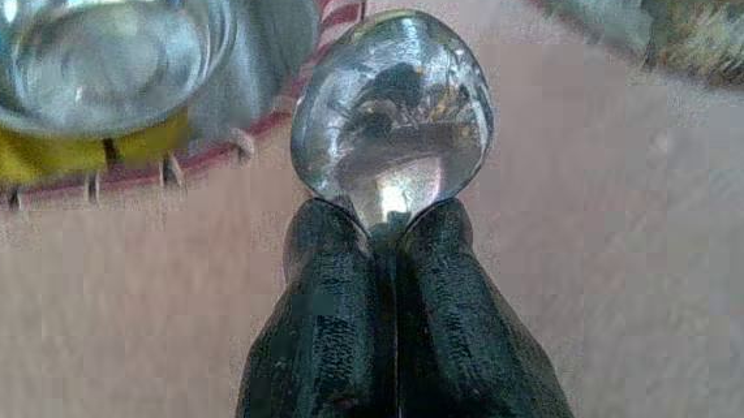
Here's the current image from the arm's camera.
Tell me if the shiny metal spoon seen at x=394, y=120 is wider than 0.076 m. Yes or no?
No.

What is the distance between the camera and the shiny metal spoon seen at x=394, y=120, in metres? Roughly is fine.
Maybe 0.10 m.

